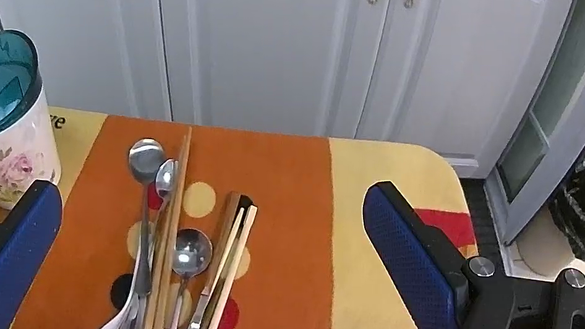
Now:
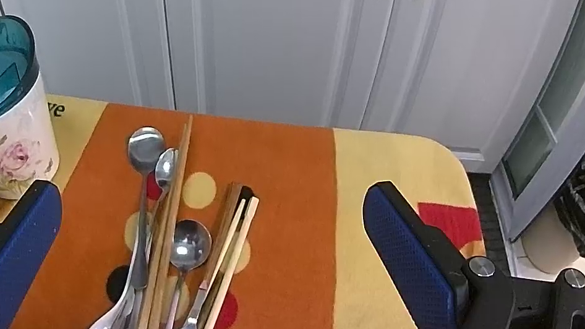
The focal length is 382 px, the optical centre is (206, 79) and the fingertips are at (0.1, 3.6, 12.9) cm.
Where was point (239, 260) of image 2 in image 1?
[238, 266]
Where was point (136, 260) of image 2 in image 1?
[140, 267]
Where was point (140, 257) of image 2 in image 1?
[143, 265]
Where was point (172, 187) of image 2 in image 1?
[173, 197]
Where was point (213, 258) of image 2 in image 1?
[214, 266]
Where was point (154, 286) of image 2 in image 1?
[158, 293]
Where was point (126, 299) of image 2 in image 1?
[130, 306]
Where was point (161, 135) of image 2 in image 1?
[161, 147]
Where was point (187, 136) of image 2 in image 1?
[187, 147]
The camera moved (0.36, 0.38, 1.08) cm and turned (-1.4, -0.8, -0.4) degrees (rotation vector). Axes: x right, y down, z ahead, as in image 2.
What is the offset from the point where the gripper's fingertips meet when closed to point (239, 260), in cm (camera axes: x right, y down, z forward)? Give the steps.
Same point in image 1: (238, 266)
Lens distortion: too large to triangulate
Estimated depth: about 28.8 cm
Right of the camera: about 2.7 cm
Down from the camera: about 14.8 cm
Offset = (right, down, depth) - fingertips = (2.7, 14.8, 28.8) - (0.1, 3.6, 12.9) = (2.6, 11.2, 15.9) cm
Between the fingers? no
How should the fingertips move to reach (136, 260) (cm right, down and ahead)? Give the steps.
Same point in image 1: (140, 267)
Lens distortion: too large to triangulate
Estimated depth: about 27.6 cm
Right of the camera: about -5.5 cm
Down from the camera: about 14.4 cm
Offset = (right, down, depth) - fingertips = (-5.5, 14.4, 27.6) - (0.1, 3.6, 12.9) = (-5.6, 10.8, 14.7) cm
Between the fingers? no
